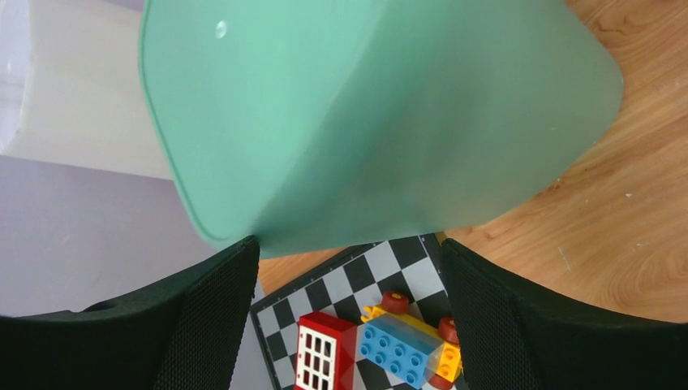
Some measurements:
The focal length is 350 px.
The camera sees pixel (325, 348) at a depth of 391 mm.
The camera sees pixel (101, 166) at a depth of 361 mm.
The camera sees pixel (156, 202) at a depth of 548 mm.
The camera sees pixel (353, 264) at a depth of 413 mm.
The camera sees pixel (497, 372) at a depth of 90 mm.
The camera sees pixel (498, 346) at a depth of 89 mm.
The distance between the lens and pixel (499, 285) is 91 mm.
